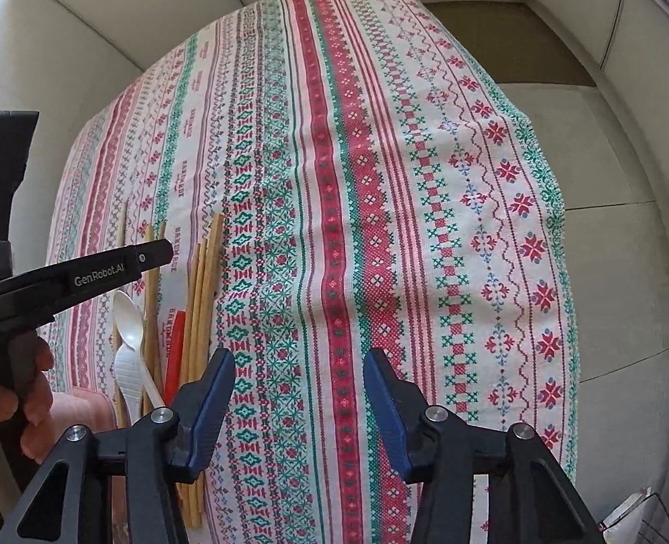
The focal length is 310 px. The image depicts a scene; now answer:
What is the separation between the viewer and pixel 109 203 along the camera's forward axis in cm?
27.9

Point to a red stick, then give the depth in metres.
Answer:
(175, 349), 0.200 metres

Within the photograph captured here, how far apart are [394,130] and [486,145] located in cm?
6.5

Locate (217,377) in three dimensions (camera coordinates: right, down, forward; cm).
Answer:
(-3.9, 3.6, 9.4)

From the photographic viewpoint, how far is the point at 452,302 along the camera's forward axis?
0.529 ft

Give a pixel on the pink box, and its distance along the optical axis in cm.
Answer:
[89, 407], 19.2 cm

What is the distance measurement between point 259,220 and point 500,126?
0.185 m

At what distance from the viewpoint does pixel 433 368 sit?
15.8 cm

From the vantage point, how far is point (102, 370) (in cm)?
22.6

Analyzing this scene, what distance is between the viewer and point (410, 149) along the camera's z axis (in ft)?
0.619

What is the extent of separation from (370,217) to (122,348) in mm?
230

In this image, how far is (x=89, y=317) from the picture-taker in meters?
0.250

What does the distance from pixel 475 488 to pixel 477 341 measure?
0.299ft

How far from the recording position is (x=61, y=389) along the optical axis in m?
0.242

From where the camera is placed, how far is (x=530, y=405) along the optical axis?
0.446 feet

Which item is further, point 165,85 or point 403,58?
point 165,85

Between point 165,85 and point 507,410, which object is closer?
point 507,410

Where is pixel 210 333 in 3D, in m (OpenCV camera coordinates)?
(-0.087, 0.044, 0.200)

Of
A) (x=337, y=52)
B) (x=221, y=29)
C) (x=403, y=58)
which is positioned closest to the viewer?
(x=403, y=58)
